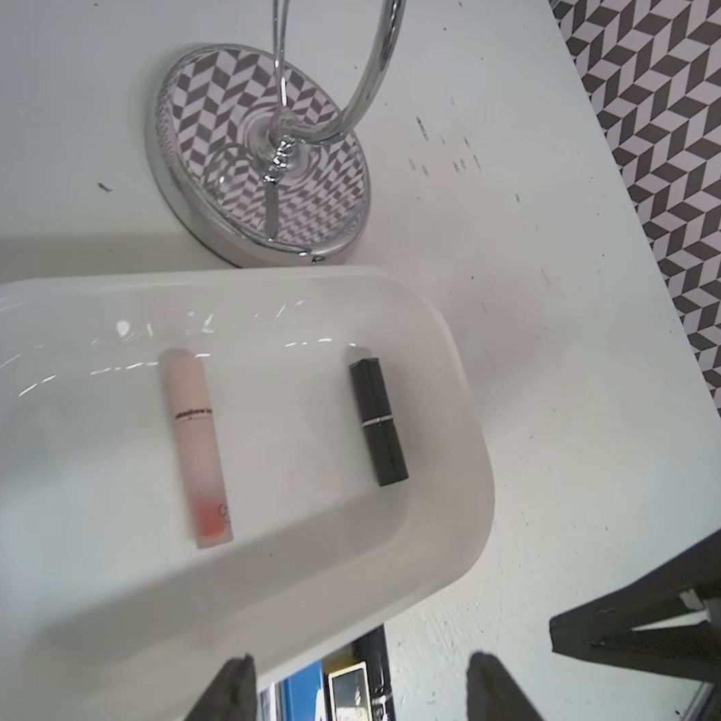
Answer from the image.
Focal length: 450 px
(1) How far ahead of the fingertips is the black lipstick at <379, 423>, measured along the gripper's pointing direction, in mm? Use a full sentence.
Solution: To be level with the black lipstick at <379, 423>, the gripper must still advance 202 millimeters.
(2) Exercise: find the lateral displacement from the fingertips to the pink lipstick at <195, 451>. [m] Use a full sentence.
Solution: Lining my fingers up with the pink lipstick at <195, 451> takes a sideways move of 0.076 meters to the left.
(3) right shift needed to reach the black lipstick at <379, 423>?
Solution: yes
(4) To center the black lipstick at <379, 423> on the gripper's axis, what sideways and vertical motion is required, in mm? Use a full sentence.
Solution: To center the black lipstick at <379, 423> on the tool axis, the gripper moves 26 millimeters to the right and 55 millimeters down.
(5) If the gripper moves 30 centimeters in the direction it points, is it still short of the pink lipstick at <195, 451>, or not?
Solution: no
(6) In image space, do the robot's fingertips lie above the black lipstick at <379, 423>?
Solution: No.
